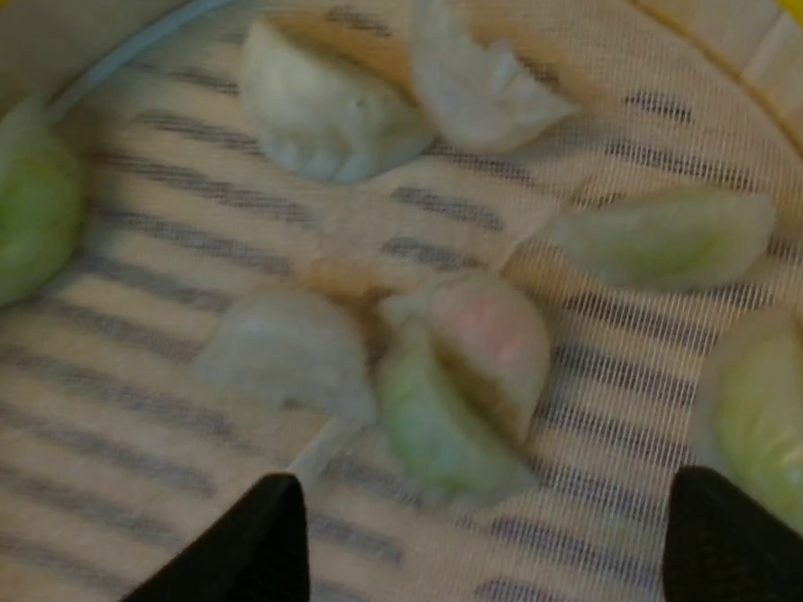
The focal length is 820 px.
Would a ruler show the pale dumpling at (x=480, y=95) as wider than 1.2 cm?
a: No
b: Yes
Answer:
b: Yes
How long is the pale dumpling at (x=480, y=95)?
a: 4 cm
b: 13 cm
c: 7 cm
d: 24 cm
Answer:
a: 4 cm
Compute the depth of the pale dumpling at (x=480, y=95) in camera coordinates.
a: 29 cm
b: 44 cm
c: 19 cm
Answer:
c: 19 cm
